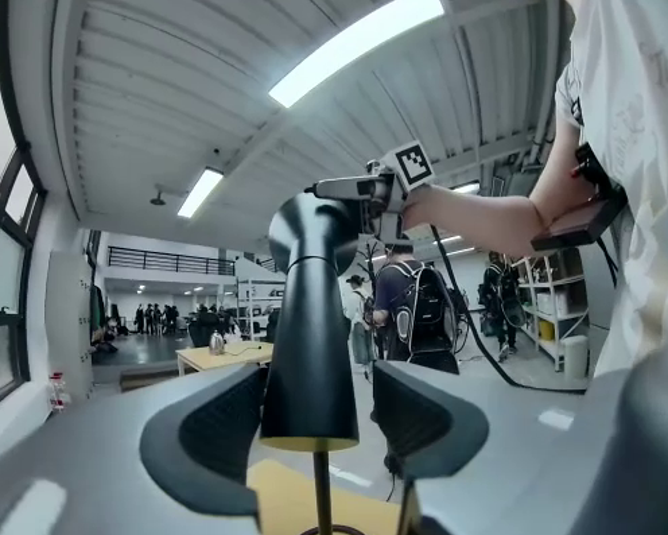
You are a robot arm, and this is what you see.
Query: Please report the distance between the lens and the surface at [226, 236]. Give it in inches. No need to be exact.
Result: 162 in
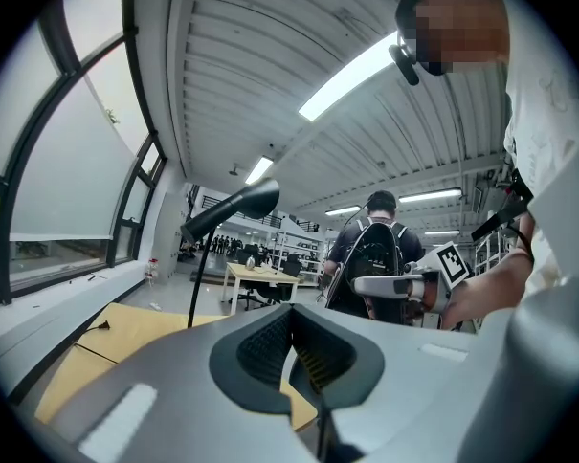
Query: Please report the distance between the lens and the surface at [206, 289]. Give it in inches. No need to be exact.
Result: 112 in
